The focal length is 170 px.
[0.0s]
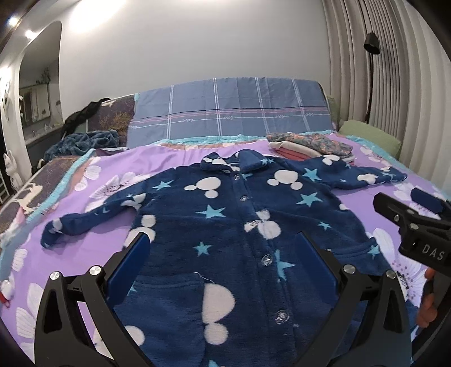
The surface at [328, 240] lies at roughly 9 in from the camera.
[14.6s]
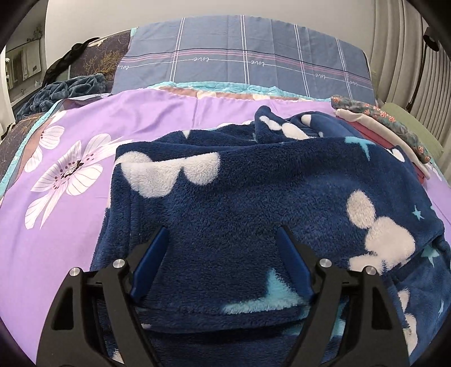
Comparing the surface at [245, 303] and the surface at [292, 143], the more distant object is the surface at [292, 143].
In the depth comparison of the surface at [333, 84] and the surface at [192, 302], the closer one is the surface at [192, 302].
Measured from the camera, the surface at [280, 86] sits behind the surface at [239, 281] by 23 in.
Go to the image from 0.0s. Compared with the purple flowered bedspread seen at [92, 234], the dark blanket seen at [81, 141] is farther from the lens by 21 in.
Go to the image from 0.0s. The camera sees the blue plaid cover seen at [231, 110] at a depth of 42 in.
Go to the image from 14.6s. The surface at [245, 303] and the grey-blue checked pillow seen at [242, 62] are 32 in apart.
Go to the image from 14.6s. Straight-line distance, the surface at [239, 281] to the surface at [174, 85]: 26 in.
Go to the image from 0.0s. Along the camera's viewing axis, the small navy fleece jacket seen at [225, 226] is 11 in out.
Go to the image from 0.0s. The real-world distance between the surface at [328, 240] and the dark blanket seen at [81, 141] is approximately 51 in.
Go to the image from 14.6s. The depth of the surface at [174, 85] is 22 in.
